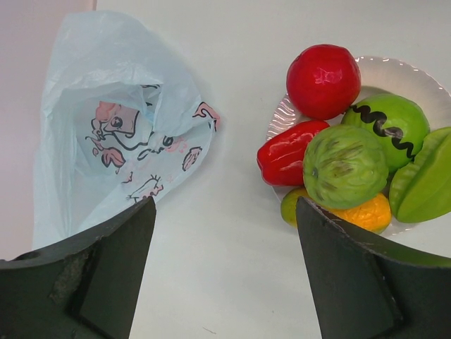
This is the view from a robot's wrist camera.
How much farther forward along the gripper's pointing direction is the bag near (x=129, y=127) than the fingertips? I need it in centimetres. Approximately 31.4 centimetres.
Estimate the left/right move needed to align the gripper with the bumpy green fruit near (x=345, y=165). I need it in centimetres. 9.2 centimetres to the right to line up with the bumpy green fruit near (x=345, y=165).
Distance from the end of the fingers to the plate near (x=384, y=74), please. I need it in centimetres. Approximately 26.2 centimetres.
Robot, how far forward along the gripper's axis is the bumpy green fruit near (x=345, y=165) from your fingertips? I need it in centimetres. Still 5.5 centimetres.
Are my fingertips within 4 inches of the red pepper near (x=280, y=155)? no
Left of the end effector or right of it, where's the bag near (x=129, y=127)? Left, judging by the image.
